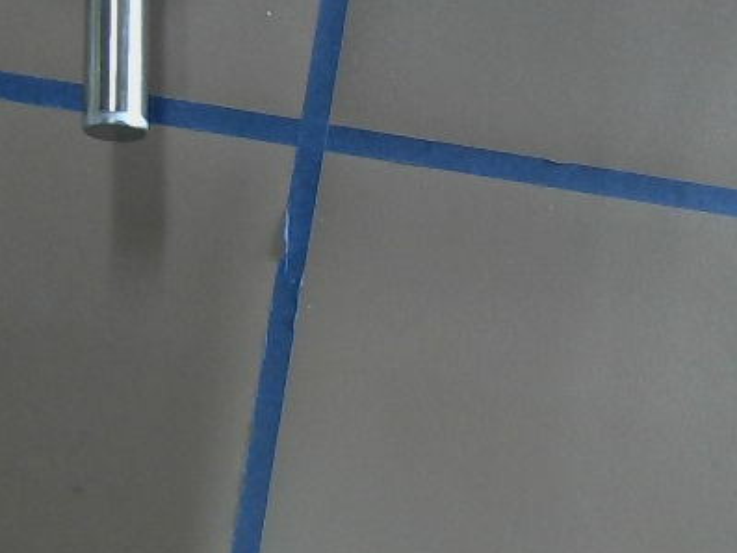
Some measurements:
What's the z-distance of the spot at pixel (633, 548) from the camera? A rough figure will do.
31 centimetres
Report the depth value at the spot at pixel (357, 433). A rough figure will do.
31 centimetres
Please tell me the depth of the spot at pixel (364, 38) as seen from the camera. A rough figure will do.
31 centimetres
